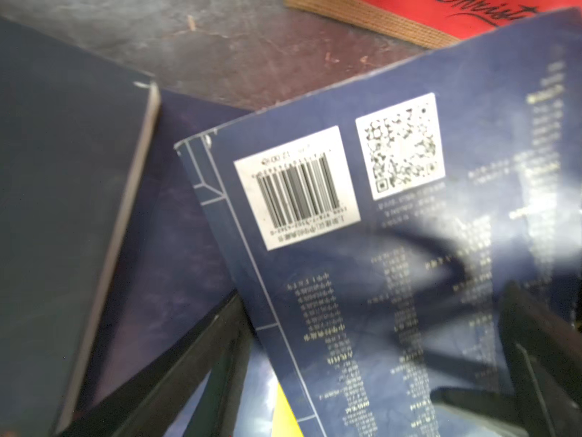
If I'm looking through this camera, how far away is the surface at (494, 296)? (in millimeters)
About 88 mm.
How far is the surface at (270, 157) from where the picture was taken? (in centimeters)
It's roughly 7.5 cm from the lens.
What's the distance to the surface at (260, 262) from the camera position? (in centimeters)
The depth is 8.6 cm.
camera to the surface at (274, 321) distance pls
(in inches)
Looks like 3.7 in.
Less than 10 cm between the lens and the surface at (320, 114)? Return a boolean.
True
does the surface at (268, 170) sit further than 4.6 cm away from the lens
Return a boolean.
True
